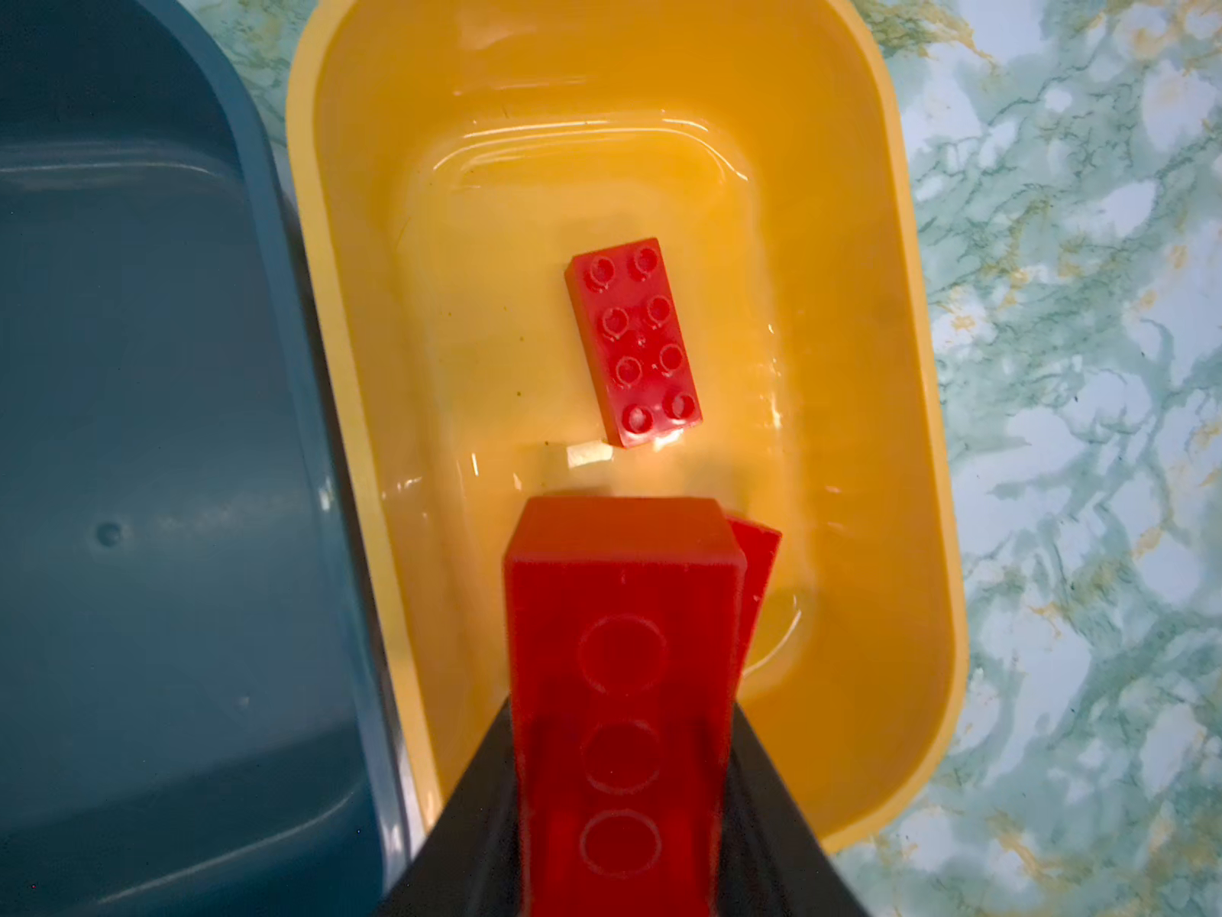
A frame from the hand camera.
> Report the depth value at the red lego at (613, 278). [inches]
Roughly 6.7 in.
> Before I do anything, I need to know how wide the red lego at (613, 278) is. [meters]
I'd estimate 0.033 m.
